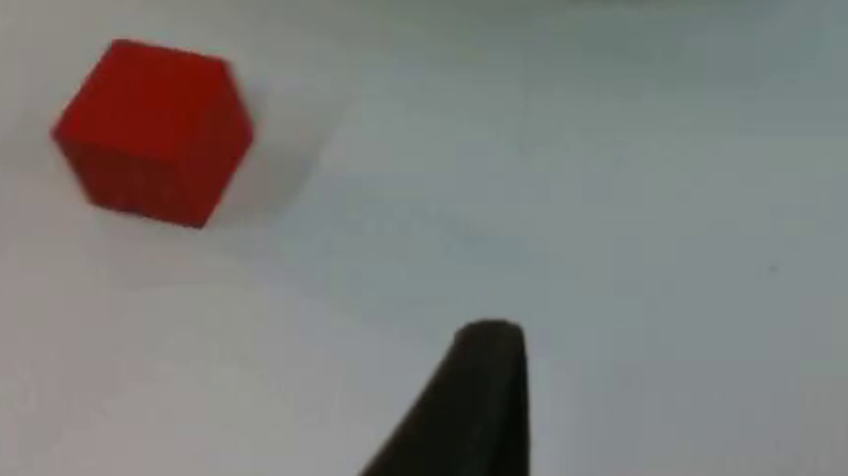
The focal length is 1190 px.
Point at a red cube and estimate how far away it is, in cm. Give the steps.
Pixel: (153, 136)
Opposite edges: (63, 112), (245, 151)
Apparent span = sqrt((245 - 63)^2 + (151 - 112)^2) = 186 px
Physical span ≈ 6.9 cm
Distance = focal length * physical span / apparent span = 1190 * 6.9 / 186 = 44.1 cm
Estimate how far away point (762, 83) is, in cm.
50.5
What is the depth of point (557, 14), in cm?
53.3
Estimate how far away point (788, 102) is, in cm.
49.7
